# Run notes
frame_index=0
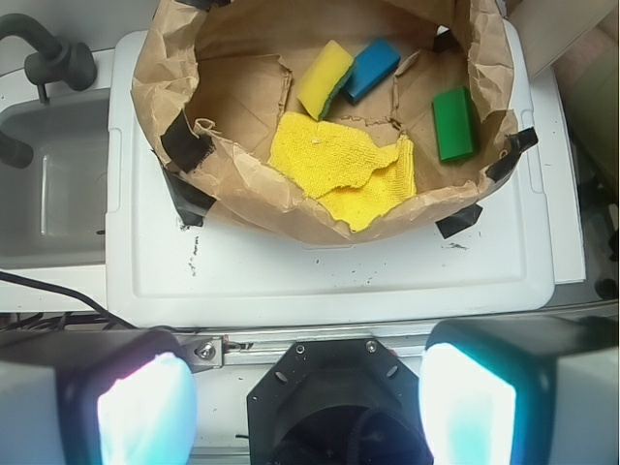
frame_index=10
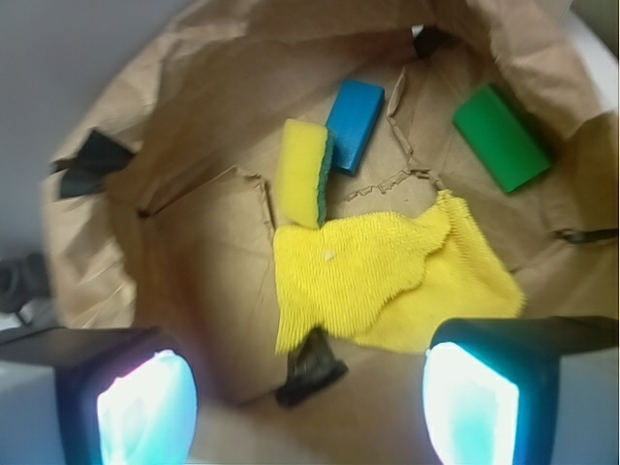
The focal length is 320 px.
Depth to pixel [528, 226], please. It's 18.3 cm away.
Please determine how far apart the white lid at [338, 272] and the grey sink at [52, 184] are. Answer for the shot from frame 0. Somewhere around 32.4 cm.
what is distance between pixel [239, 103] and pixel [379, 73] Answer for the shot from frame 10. Just about 10.0 cm.
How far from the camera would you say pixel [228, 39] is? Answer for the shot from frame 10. Around 16.6 cm.
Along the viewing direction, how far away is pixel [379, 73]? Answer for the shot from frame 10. I'd say 22.1 cm.
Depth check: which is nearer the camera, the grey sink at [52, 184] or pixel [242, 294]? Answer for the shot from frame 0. Pixel [242, 294], by the look of it.
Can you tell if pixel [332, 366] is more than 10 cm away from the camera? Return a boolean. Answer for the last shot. True
